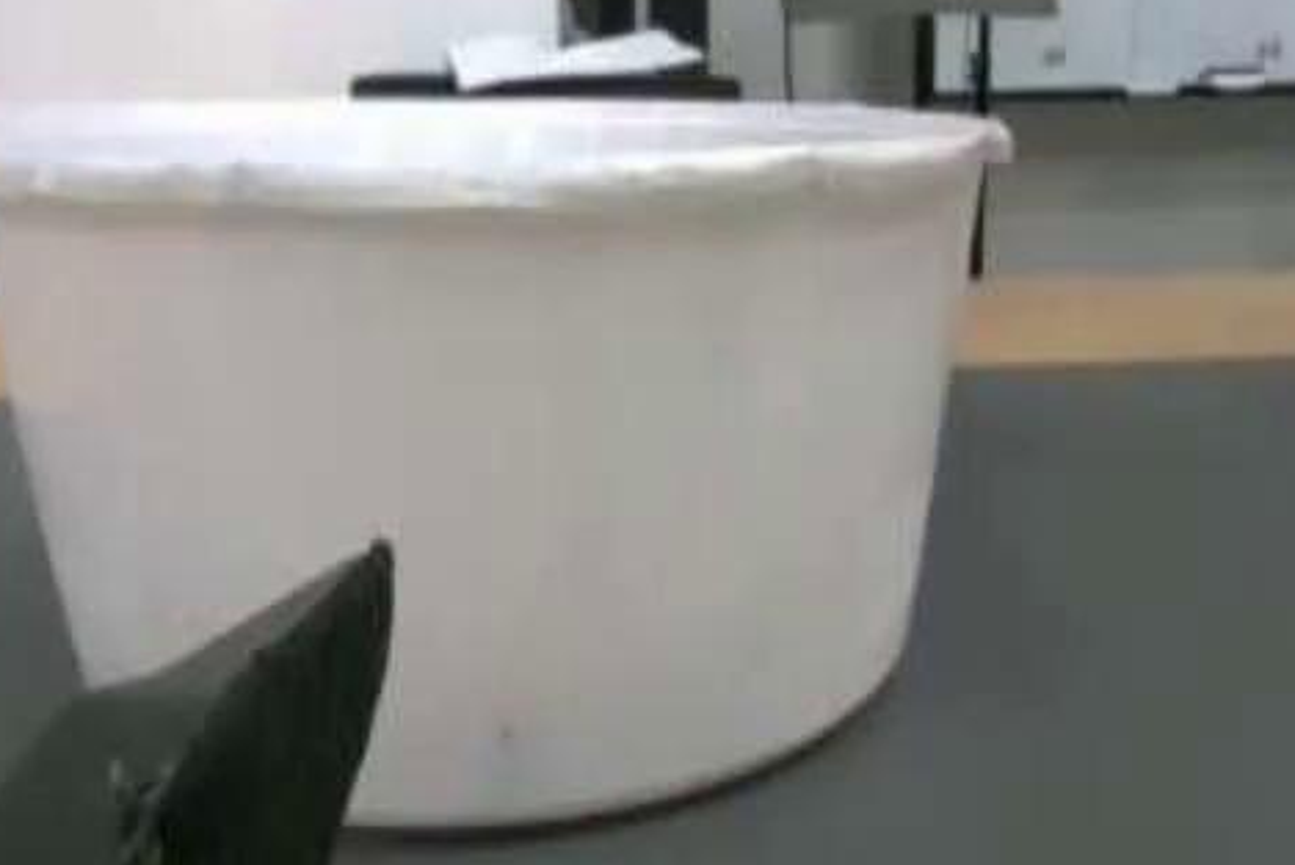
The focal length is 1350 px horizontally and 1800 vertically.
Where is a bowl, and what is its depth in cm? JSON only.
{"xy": [468, 435], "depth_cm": 23.7}
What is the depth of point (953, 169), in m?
0.275
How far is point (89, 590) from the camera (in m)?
0.264
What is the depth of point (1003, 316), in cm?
76.5
